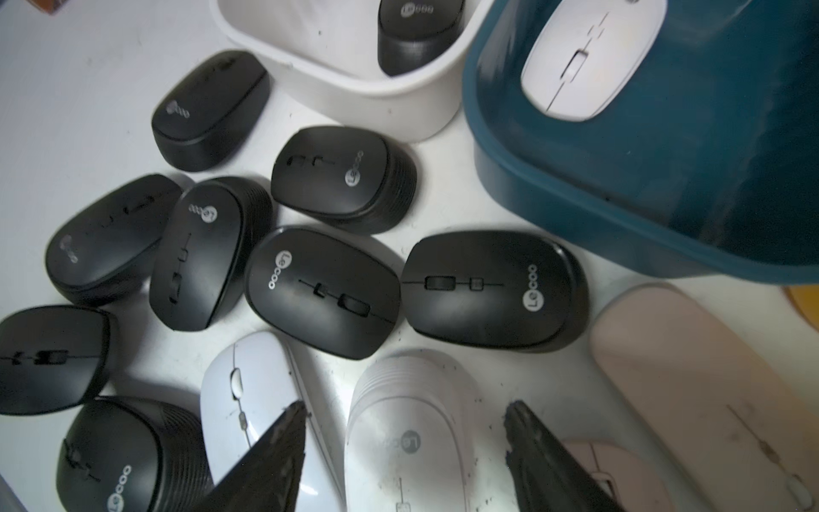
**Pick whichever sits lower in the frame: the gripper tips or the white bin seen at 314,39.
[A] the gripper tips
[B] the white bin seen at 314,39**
A

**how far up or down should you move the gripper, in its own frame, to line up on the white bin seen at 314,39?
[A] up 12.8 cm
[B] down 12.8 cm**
A

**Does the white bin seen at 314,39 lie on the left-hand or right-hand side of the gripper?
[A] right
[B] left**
B

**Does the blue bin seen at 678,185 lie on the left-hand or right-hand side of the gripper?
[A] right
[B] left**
A

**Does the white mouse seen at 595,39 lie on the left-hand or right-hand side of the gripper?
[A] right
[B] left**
A

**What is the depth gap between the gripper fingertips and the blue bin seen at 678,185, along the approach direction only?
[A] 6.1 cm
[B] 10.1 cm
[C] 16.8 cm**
B

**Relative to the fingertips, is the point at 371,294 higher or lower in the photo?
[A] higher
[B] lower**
A

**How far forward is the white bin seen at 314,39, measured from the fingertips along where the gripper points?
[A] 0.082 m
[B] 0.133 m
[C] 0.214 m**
C

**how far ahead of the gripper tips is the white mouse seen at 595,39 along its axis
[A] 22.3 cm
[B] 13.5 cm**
B

